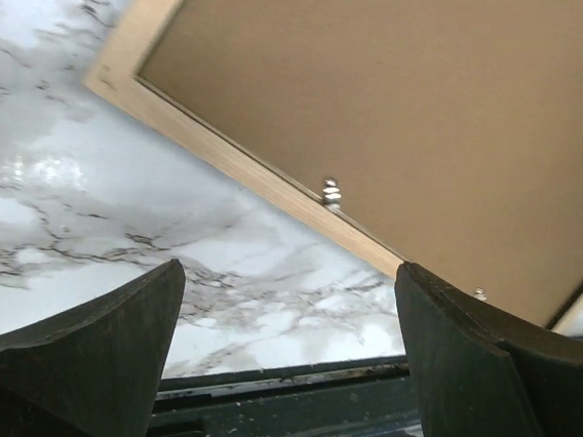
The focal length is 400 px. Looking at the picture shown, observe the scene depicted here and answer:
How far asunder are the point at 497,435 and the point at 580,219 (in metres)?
0.338

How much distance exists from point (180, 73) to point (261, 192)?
7.0cm

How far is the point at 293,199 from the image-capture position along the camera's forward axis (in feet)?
0.738

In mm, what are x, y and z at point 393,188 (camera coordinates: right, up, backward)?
(65, 19, -255)

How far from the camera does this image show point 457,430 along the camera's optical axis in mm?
89

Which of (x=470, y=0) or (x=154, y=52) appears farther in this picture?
(x=470, y=0)

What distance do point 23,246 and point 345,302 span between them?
20.1cm

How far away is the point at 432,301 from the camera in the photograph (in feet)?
0.340

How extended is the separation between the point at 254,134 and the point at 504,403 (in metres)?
0.174

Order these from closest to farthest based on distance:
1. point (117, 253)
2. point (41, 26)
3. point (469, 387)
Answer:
point (469, 387) < point (41, 26) < point (117, 253)

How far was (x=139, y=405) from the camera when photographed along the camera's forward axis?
4.27 inches

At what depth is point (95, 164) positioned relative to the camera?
204mm

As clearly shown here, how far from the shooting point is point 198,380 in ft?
0.907

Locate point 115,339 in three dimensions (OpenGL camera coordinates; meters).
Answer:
(-0.041, -0.028, -0.096)

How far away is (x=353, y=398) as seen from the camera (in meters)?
0.338

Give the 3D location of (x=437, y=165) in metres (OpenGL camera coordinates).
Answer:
(0.096, 0.035, -0.260)

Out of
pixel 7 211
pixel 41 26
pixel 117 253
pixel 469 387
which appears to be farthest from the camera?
pixel 117 253

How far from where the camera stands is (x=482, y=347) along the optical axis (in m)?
0.075

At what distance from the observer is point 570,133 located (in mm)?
288

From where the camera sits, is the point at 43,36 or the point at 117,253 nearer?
the point at 43,36

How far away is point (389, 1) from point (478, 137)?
108 millimetres

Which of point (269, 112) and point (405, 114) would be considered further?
point (405, 114)

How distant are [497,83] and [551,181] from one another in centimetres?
10.5
